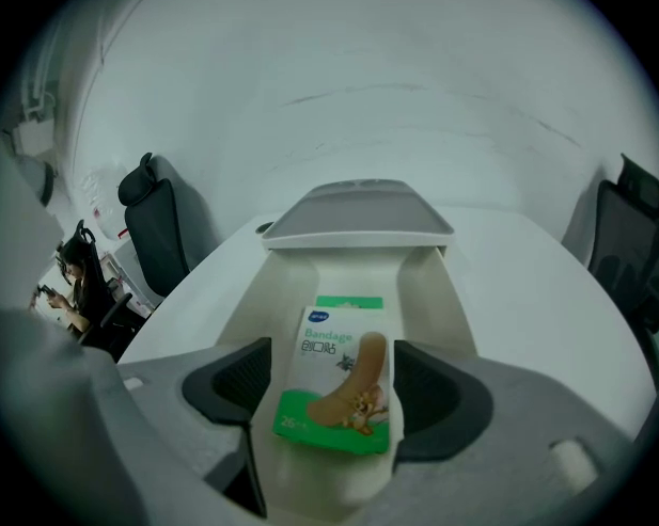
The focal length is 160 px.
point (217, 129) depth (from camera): 14.3 in
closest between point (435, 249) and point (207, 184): point (435, 249)
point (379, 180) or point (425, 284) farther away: point (379, 180)
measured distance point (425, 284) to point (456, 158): 16.9 in
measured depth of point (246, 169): 17.4 in
